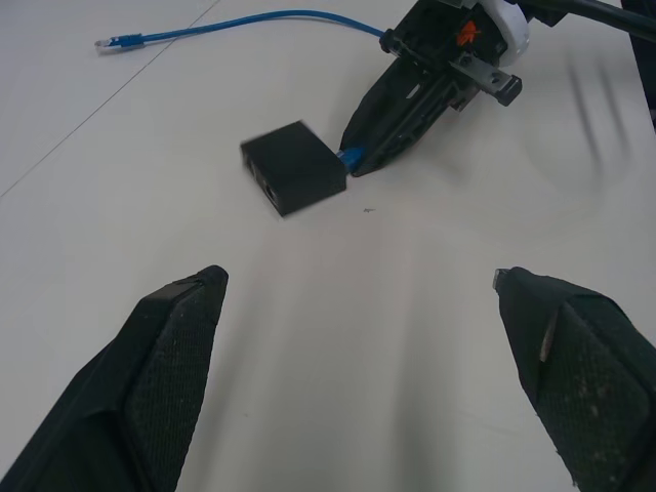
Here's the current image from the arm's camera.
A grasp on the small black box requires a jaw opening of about 4.6 cm.
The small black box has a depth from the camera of 22.9 cm.
